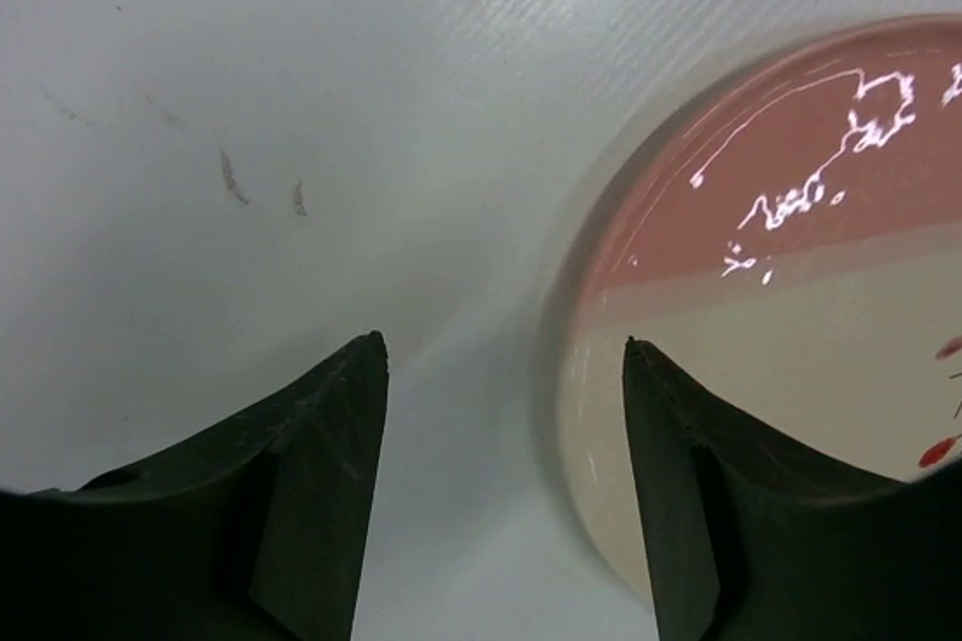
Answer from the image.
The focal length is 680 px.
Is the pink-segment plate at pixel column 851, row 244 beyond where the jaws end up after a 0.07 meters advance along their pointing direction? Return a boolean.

false

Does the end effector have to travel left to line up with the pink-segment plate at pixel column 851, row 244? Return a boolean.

false

